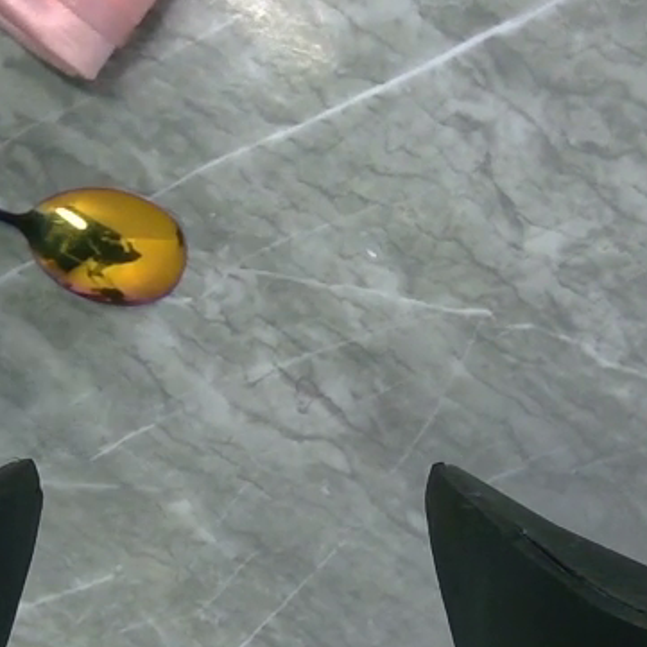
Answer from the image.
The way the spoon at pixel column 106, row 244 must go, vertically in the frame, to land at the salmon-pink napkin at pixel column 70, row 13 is up.
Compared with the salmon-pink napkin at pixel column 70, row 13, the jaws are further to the right in the image.
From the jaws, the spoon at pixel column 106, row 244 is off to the left as seen in the photo.
